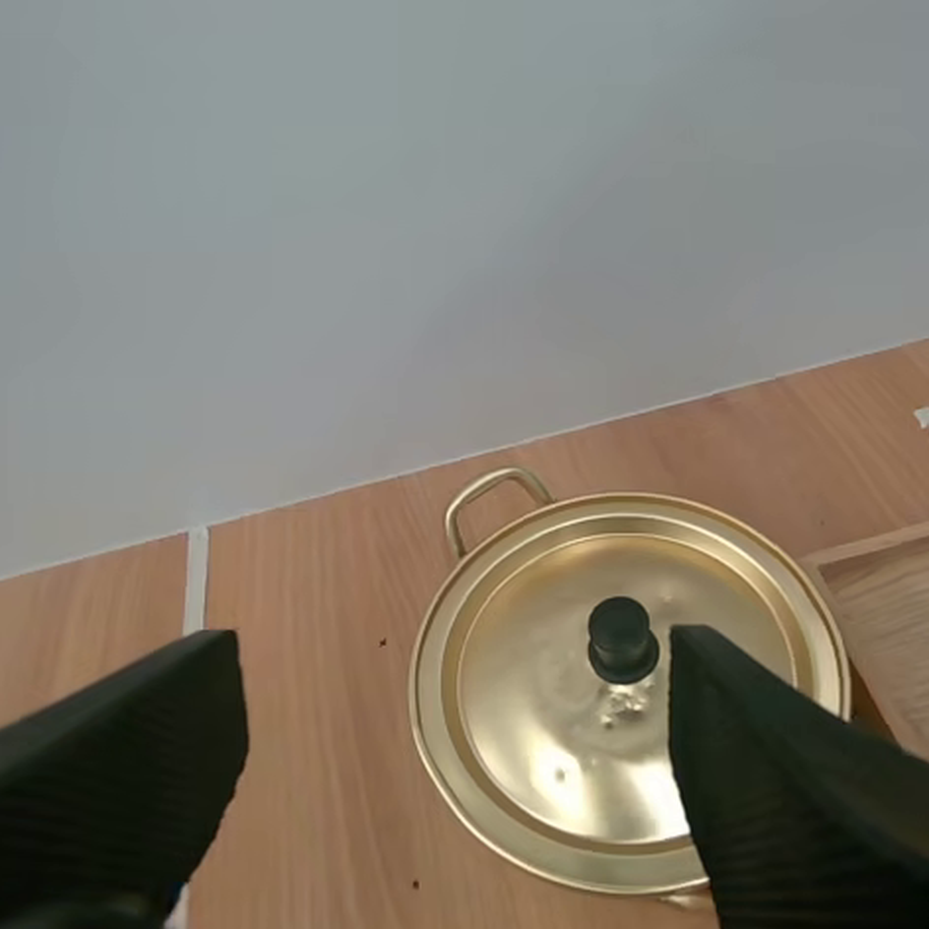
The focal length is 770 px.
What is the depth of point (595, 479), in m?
0.468
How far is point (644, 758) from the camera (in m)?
0.277
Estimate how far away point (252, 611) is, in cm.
43.4
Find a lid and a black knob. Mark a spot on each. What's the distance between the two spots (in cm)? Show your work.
Lid: pixel (538, 674), depth: about 30.5 cm
Black knob: pixel (622, 640), depth: about 28.2 cm
Offset across the image: about 3.6 cm
Depth offset = 30.5 - 28.2 = 2.3 cm
Total distance = sqrt(offset across the image^2 + depth offset^2) = sqrt(3.6^2 + 2.3^2) = 4.3 cm
